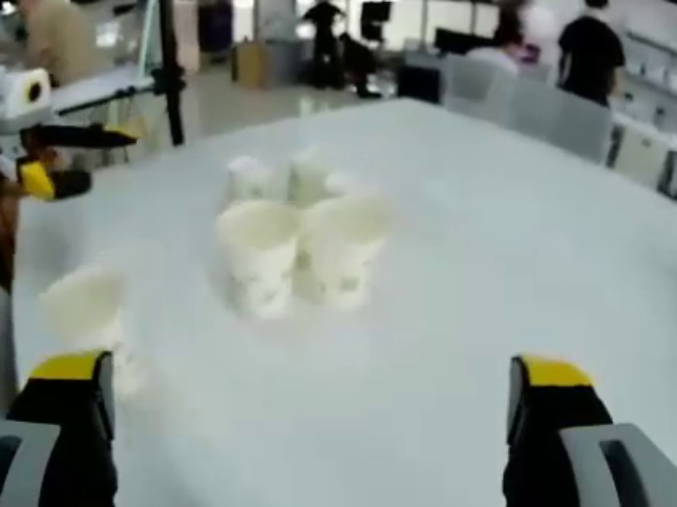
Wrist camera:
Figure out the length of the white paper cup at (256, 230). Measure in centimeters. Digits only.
10.6
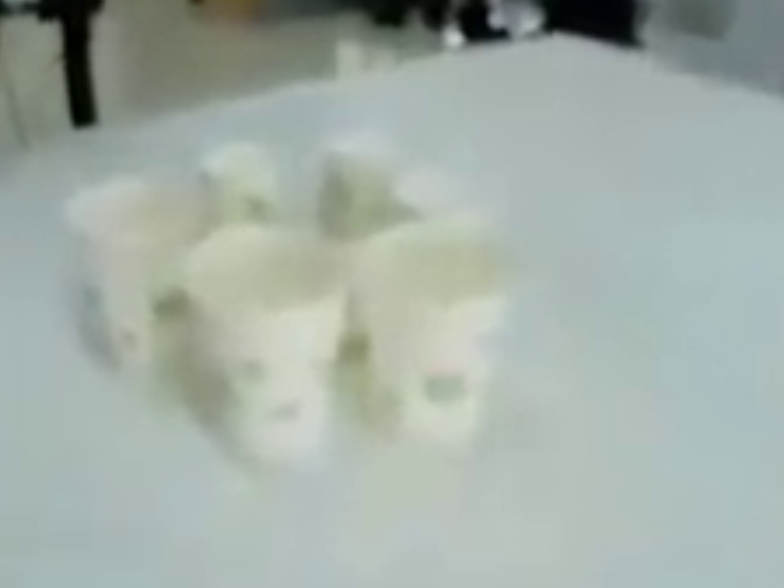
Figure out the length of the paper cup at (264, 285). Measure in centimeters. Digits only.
10.7
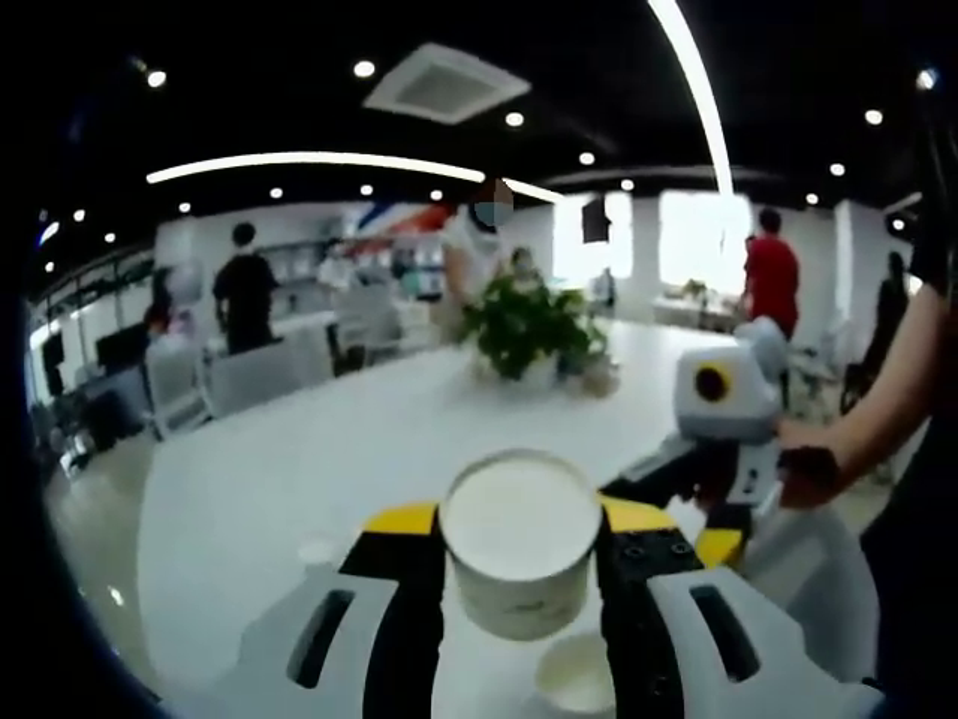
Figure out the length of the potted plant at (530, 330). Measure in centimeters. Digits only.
39.9
